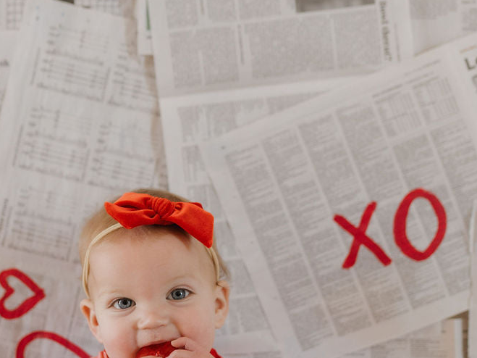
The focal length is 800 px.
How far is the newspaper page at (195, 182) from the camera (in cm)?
106.3
